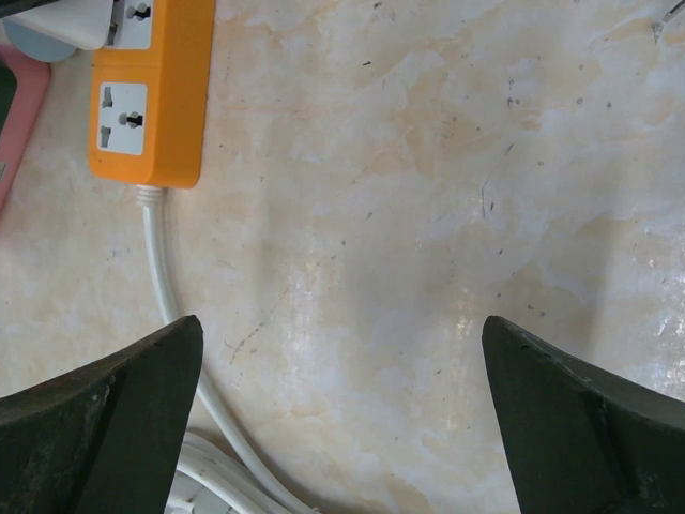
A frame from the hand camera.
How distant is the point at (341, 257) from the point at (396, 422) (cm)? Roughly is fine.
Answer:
8 centimetres
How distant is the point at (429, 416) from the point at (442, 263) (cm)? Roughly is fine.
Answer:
7 centimetres
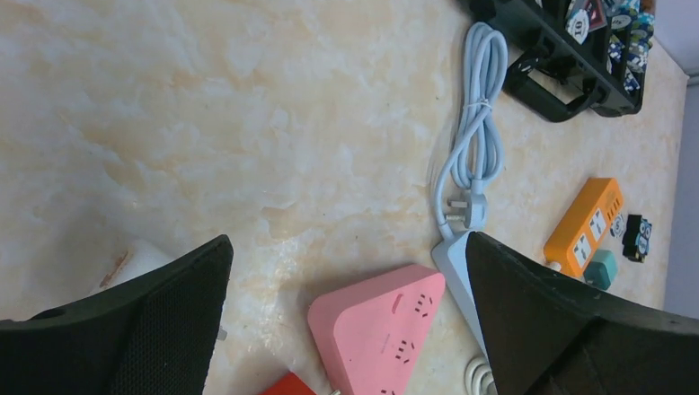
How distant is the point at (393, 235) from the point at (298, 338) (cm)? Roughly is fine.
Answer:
12 centimetres
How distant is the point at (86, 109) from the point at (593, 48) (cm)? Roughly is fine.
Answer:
53 centimetres
